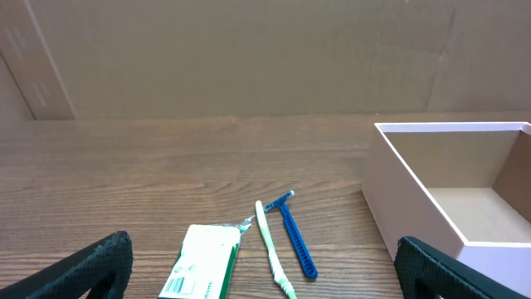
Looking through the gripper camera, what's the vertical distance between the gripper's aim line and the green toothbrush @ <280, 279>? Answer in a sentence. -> Measured in the wrist cam image, the green toothbrush @ <280, 279>'s vertical distance from the end effector's aim line is 149 mm down.
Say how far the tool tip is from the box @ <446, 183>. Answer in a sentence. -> The box @ <446, 183> is located 379 mm from the end effector's fingertips.
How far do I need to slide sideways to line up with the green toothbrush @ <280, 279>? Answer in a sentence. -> The sideways correction needed to align the end effector with the green toothbrush @ <280, 279> is 14 mm to the right.
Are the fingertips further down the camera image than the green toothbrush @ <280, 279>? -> No.
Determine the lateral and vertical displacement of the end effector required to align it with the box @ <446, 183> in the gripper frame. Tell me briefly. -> You'd move 254 mm to the right and 135 mm down.
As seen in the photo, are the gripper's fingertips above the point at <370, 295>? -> Yes.
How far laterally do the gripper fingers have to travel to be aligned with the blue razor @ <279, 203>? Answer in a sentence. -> The lateral move that lines the hand up with the blue razor @ <279, 203> is 17 mm to the right.
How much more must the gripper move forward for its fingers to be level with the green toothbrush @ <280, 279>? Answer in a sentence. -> In the gripper's forward direction, the gap from the tips to the green toothbrush @ <280, 279> measures 104 mm.
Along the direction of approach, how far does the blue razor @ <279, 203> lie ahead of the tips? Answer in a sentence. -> In the gripper's forward direction, the gap from the tips to the blue razor @ <279, 203> measures 213 mm.
